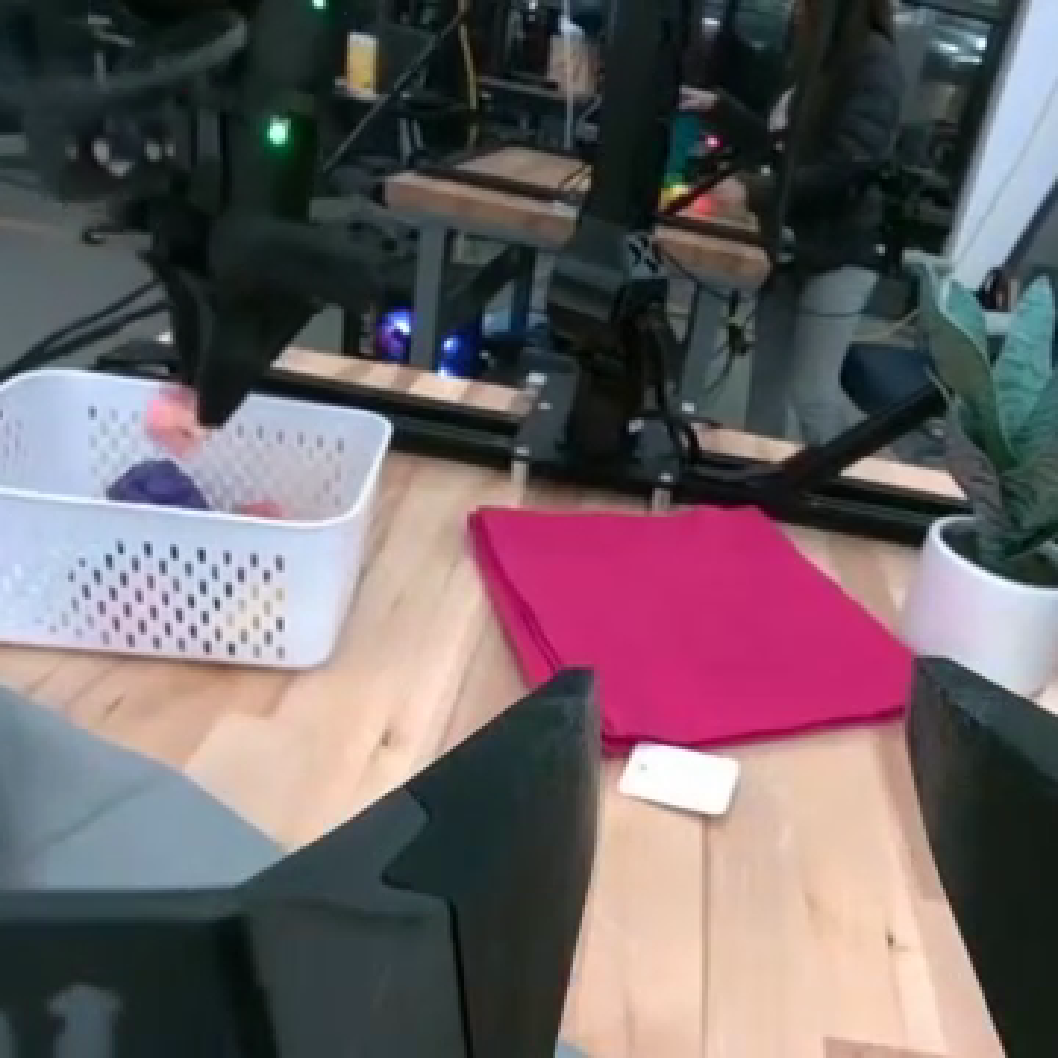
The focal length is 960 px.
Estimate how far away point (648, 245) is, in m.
0.648
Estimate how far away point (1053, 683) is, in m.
0.591
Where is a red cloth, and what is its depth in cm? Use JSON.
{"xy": [733, 650], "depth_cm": 53.7}
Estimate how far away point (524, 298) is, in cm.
306.8
